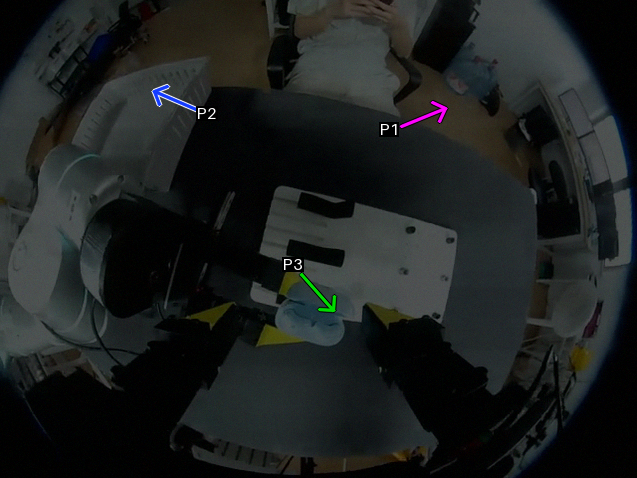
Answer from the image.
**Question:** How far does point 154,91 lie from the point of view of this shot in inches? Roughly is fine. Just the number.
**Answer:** 11

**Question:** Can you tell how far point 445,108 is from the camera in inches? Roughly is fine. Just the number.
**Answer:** 46

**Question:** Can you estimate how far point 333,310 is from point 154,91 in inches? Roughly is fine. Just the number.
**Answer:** 20

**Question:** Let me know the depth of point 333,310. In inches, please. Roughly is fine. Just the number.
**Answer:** 5

